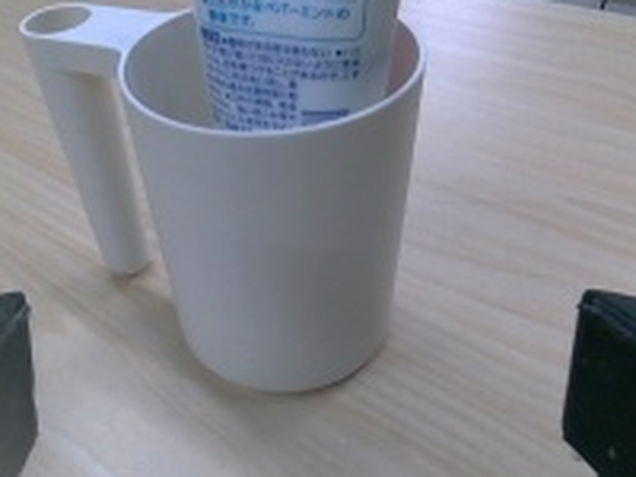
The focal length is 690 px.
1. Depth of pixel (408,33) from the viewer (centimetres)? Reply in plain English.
Pixel (408,33) sits 17.7 cm from the camera.
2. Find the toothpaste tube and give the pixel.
(287,1)
